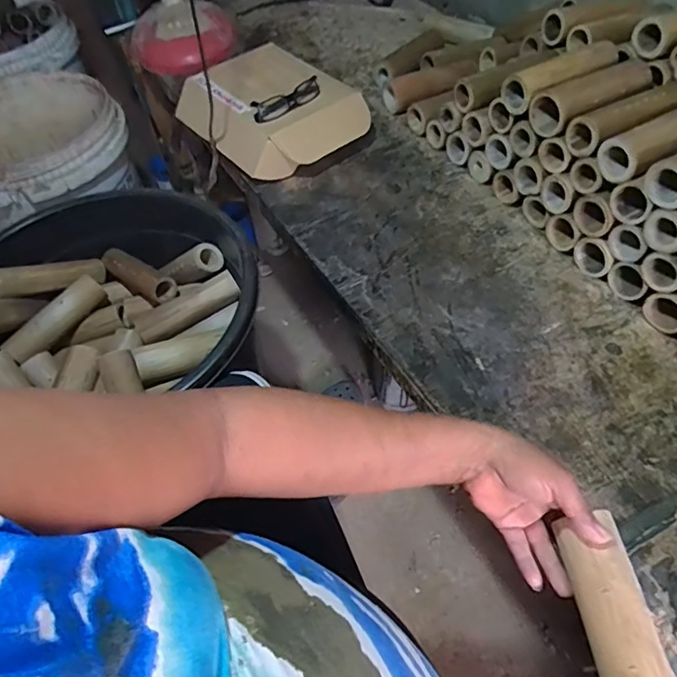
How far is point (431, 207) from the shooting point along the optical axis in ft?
2.755

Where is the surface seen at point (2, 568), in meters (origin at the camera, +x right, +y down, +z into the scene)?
(-0.136, 0.093, 0.211)

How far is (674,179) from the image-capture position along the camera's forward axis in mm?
601

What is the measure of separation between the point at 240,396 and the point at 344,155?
0.620m

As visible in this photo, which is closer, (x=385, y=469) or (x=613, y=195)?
(x=385, y=469)

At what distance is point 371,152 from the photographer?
3.087 ft

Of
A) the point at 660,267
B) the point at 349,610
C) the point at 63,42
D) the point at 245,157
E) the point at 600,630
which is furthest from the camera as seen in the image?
the point at 63,42

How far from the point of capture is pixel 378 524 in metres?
1.049

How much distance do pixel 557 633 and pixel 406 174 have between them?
2.798ft

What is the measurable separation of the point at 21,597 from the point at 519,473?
364 mm

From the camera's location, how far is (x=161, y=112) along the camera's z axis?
1.345 m

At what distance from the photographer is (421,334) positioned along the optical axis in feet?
2.277

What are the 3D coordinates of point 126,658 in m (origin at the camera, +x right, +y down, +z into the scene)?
(-0.096, 0.145, 0.235)

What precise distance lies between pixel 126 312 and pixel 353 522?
1.962 ft

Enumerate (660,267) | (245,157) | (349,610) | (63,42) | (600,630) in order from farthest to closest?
1. (63,42)
2. (245,157)
3. (660,267)
4. (600,630)
5. (349,610)

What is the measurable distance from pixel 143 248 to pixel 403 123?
0.540 m

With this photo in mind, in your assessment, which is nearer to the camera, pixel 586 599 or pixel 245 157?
pixel 586 599

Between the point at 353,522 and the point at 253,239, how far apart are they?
0.866 meters

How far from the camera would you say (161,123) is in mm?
1397

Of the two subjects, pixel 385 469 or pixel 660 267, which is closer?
pixel 385 469

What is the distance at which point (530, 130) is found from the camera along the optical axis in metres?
0.740

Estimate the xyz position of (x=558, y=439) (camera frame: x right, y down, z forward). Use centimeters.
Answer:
(25.2, 11.5, 59.5)

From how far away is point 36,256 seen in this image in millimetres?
920
